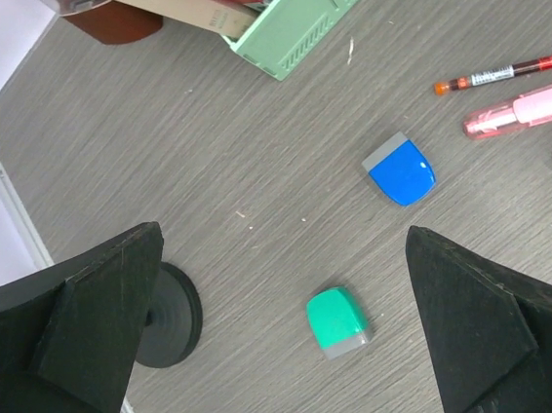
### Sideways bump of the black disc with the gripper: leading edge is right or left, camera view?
Left

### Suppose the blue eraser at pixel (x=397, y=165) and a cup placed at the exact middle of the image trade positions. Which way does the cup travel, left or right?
Right

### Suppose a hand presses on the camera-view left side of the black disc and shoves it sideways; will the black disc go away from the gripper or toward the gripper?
Toward the gripper

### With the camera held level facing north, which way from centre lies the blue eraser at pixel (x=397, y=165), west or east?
East

